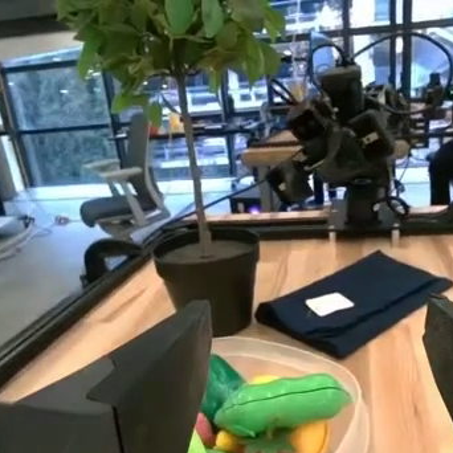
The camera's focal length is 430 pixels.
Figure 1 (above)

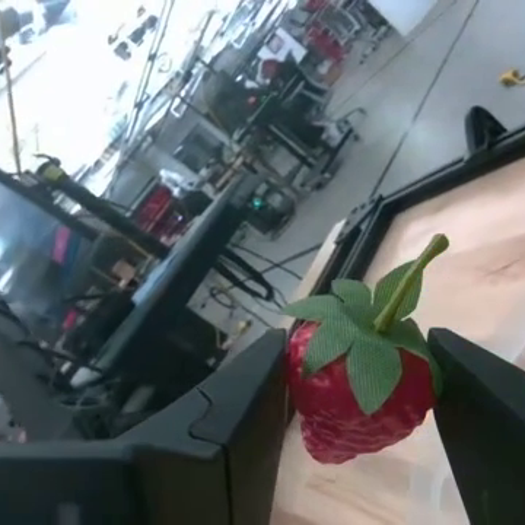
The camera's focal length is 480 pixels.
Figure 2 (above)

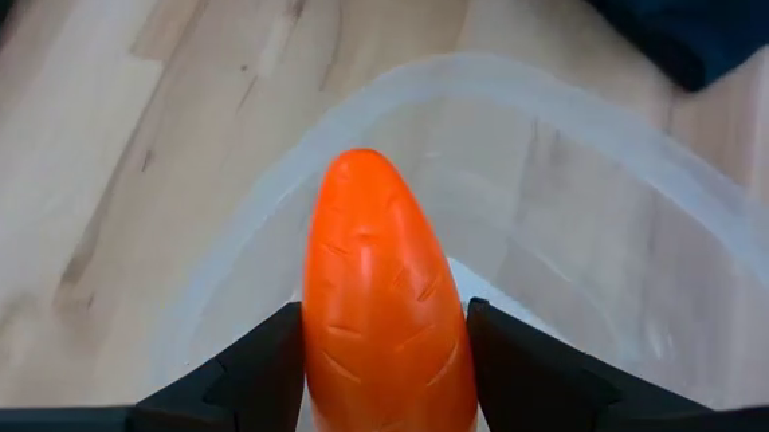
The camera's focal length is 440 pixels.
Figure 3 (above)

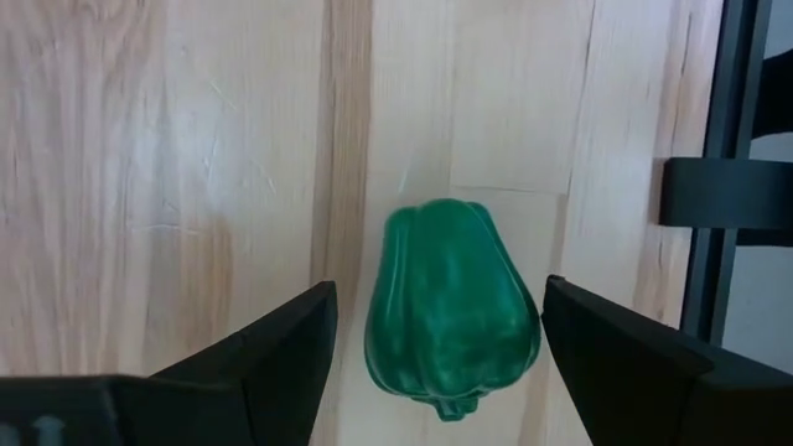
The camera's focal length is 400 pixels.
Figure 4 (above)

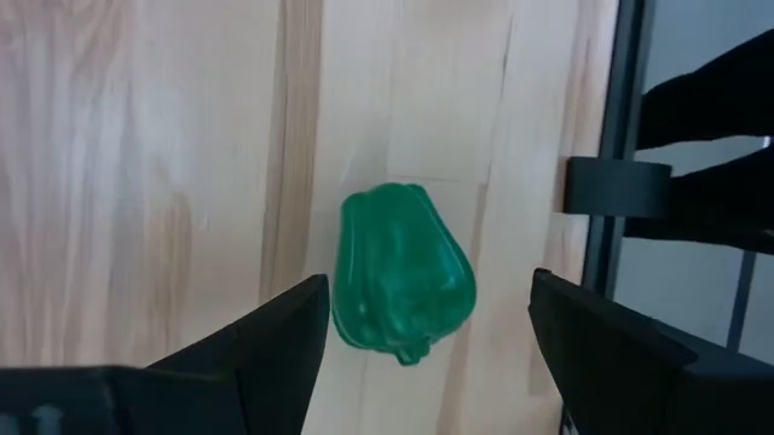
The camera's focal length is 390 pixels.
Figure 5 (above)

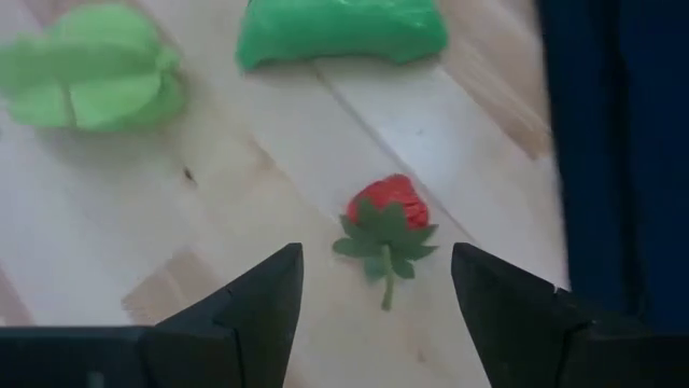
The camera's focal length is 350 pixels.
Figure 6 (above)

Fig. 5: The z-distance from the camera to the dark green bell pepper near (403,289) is 115 millimeters.
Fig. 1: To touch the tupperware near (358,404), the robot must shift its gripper 45 millimeters to the right, 141 millimeters down and 132 millimeters forward.
